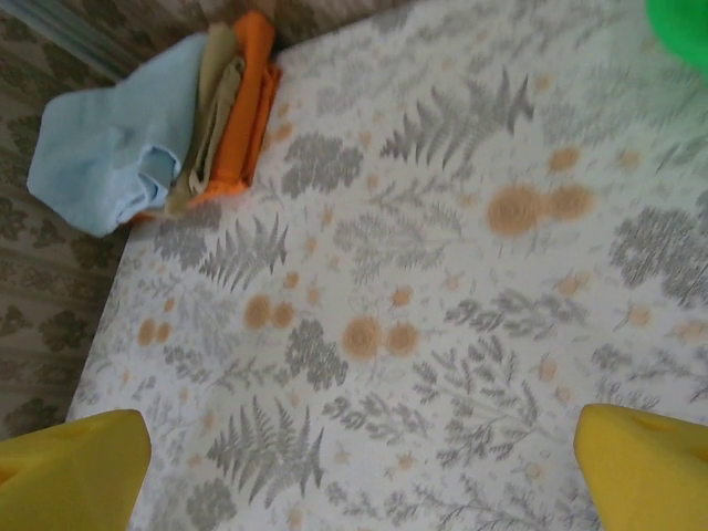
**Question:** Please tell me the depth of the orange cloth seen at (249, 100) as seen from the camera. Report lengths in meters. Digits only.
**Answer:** 0.567

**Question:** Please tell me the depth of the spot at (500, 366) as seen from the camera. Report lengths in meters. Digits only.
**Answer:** 0.321

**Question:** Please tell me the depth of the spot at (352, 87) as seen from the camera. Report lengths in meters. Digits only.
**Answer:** 0.514

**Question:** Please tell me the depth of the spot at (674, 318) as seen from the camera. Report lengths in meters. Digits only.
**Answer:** 0.271

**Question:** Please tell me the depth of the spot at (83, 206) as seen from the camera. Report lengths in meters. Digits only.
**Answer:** 0.647

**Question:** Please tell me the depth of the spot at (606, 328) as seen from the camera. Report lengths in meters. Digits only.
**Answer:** 0.290

